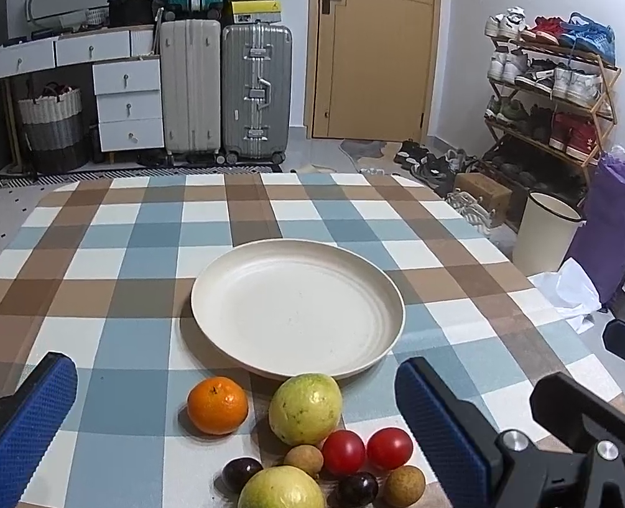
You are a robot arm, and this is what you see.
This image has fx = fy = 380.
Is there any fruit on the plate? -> No, the plate is empty.
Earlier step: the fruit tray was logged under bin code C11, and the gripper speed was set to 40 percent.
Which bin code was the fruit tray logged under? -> The fruit tray was logged under bin code C11.
Need the farther of the surface at column 167, row 127 and the cream plate at column 296, row 308 from the camera. -> the surface at column 167, row 127
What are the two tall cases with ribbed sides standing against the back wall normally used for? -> They are normally used for carrying clothes and belongings when travelling.
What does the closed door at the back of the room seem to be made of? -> Wood.
